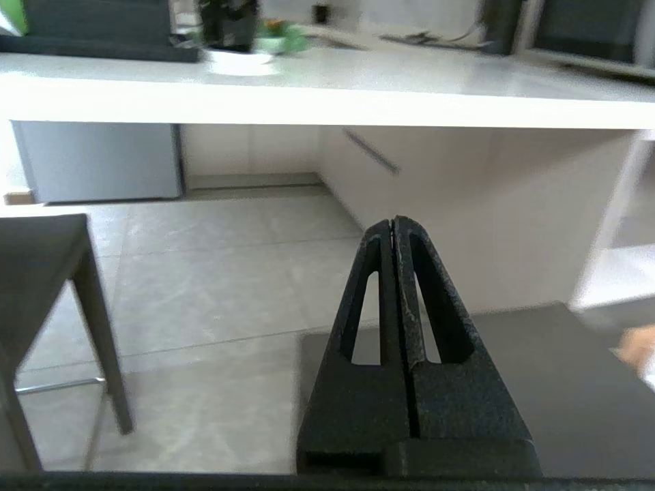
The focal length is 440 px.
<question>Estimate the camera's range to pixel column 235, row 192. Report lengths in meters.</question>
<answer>2.45</answer>
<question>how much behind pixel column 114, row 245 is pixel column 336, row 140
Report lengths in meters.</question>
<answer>0.32</answer>
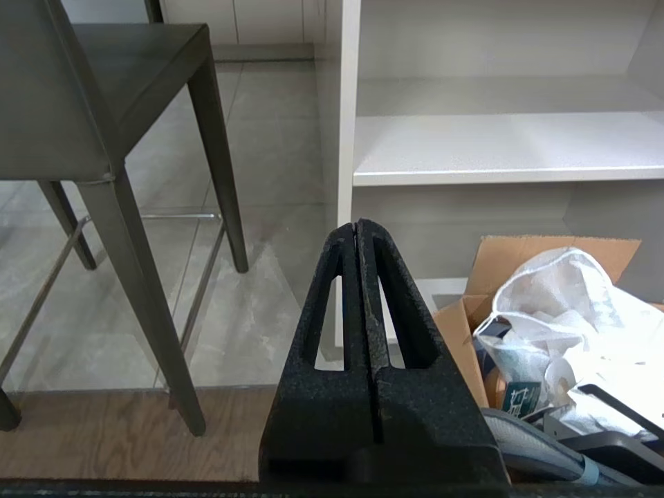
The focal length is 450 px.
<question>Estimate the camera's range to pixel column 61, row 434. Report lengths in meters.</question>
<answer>0.80</answer>
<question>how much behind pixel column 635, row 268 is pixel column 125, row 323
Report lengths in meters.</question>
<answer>0.14</answer>
